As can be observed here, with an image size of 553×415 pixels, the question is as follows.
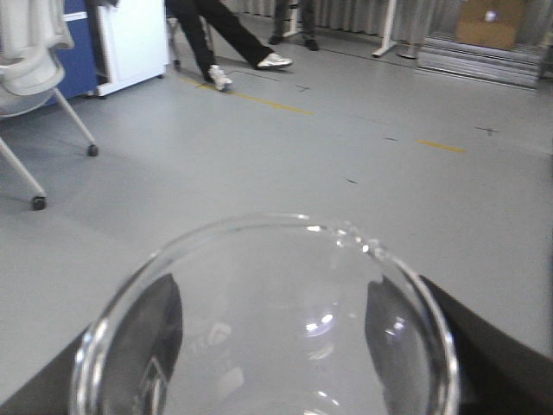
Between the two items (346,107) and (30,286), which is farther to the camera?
(346,107)

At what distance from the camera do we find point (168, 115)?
8.823ft

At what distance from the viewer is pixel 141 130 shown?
2480 mm

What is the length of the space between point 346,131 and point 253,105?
0.681m

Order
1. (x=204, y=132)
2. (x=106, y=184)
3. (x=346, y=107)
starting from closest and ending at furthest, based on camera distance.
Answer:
(x=106, y=184) → (x=204, y=132) → (x=346, y=107)

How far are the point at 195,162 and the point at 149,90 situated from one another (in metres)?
1.112

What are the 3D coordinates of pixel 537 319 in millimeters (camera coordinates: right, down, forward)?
(885, 426, 1449)

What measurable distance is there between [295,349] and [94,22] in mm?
2975

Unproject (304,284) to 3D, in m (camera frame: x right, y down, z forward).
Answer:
(0.008, 0.025, 0.118)

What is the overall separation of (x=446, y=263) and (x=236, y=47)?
2581 millimetres

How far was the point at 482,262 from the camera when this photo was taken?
1678 mm

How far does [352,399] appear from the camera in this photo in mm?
120

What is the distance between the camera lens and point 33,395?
0.076m

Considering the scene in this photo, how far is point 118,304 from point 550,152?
3.007 m

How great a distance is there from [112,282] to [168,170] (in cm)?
77.1

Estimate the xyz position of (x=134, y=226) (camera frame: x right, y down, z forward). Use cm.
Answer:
(-56.8, 13.4, 173.7)

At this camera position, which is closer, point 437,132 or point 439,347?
point 439,347

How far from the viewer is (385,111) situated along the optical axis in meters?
2.955

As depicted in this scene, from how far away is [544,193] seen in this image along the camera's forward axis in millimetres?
2160

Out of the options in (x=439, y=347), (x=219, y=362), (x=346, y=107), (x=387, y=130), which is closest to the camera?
(x=439, y=347)

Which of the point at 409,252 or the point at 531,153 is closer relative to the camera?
the point at 409,252

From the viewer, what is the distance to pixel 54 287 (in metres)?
1.442

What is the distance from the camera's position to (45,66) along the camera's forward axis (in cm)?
179.5
